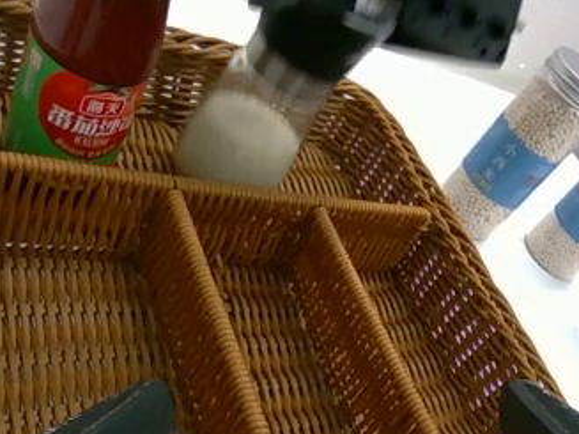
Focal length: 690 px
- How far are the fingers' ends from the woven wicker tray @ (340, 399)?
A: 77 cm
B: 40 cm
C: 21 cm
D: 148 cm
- C
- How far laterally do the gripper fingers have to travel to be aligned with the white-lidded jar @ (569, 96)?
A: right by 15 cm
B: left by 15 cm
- A
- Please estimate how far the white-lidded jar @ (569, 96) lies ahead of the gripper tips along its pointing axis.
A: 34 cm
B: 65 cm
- A
